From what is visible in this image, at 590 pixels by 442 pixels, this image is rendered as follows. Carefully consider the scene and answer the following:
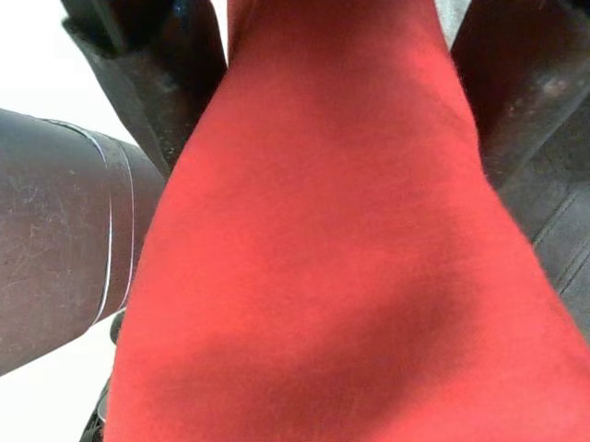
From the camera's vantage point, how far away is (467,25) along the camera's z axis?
6.4 centimetres

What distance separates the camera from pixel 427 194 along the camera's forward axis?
0.163ft

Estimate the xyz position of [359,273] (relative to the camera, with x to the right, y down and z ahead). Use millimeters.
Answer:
(9, 7, 51)

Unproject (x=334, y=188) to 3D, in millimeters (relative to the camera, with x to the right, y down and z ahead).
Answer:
(5, -5, 52)

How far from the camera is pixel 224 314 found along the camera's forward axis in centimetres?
5.3

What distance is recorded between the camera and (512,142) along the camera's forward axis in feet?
0.204

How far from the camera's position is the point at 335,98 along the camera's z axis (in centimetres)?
5.4

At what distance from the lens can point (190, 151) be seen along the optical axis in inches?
2.32

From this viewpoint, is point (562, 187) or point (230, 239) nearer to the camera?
point (230, 239)

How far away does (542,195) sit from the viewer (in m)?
0.375

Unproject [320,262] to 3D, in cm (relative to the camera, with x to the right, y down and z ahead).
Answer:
(0.3, 0.5, 5.1)

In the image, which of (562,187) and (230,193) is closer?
(230,193)

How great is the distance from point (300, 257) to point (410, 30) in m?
0.040

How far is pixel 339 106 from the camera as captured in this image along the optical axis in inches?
2.11

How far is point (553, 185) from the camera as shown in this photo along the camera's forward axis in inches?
14.60

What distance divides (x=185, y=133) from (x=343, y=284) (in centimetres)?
3.5

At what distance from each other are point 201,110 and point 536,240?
394mm

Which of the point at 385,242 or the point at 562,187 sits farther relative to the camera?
the point at 562,187

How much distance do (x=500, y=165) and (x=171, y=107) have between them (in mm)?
58

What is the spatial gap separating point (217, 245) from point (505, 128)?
5.1 cm

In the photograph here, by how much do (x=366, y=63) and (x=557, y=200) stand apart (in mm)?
393
